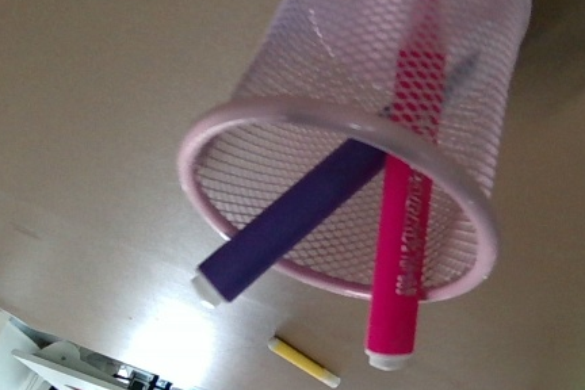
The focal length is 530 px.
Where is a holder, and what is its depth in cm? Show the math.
Position in the image: (358, 7)
Endpoints: (240, 82), (501, 118)
Span in pixels = sqrt((501 - 240)^2 + (118 - 82)^2) = 263 px
Real span: about 7.1 cm
Depth = focal length * real span / span in pixels = 530 * 7.1 / 263 = 14.3 cm
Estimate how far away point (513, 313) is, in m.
0.38
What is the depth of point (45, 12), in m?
0.26
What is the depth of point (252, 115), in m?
0.11
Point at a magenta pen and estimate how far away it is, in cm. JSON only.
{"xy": [401, 237], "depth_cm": 14.7}
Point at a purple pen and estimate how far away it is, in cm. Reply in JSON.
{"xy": [298, 217], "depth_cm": 15.9}
